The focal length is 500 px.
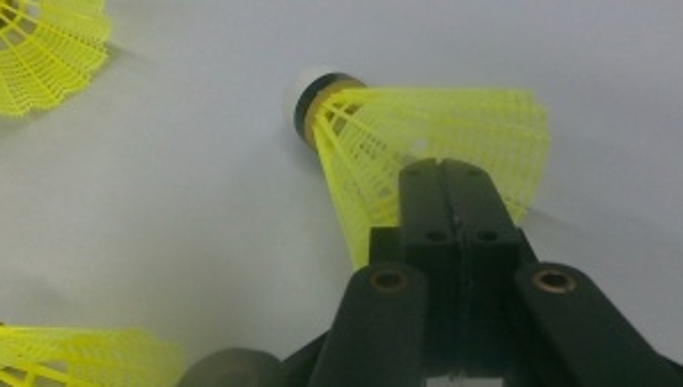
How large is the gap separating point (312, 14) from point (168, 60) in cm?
6.0

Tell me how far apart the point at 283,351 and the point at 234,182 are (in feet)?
0.193

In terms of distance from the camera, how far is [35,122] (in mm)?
196

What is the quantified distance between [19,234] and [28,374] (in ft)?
0.165

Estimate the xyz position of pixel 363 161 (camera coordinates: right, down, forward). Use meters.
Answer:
(0.007, -0.009, 0.144)

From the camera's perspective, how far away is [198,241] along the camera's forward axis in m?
0.163

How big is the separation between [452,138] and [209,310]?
0.286 ft

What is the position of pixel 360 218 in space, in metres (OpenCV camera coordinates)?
(0.006, 0.007, 0.134)

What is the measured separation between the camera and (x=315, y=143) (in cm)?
16.2

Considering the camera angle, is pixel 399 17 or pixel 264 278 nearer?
pixel 264 278

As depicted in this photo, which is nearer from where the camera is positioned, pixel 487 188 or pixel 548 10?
pixel 487 188

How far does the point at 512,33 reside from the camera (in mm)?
186

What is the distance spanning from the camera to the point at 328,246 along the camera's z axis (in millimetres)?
157

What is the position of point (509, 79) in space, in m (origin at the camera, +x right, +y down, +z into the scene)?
(0.062, -0.042, 0.176)

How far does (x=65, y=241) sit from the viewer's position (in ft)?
0.555

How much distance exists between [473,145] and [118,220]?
116 mm

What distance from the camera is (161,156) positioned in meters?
0.181

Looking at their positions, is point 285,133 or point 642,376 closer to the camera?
point 642,376

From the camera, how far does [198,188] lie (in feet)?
0.566

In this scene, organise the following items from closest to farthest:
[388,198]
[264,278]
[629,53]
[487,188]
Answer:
[487,188] < [388,198] < [264,278] < [629,53]

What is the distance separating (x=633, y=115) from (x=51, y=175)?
0.204m

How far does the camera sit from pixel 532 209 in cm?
15.2

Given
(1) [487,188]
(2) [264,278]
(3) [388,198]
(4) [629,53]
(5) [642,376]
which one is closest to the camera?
(5) [642,376]
